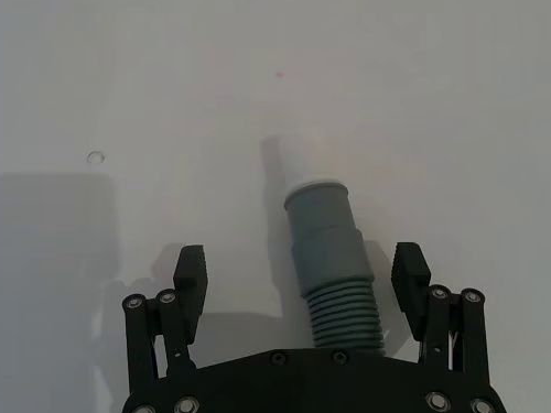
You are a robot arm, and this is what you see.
### Determine the distance from pixel (92,300) to pixel (144,327). (Unit: inches)
1.5 inches.

### What's the z-distance of pixel (144,327) from the camera (inches)?
5.5 inches.

### Camera distance of pixel (474,311) (inches)?
5.5 inches.

### closer to camera: pixel (339,9) or the pipe at (332,287)?
The pipe at (332,287).

### Tell me if pixel (292,127) is farther away than pixel (92,300).
Yes.

### Please tell me the depth of pixel (42,207) as seen from the camera. (Unit: inches)
6.8 inches.

### Guess how far pixel (0,399) is from the lens. (Unit: inches)
6.0 inches.

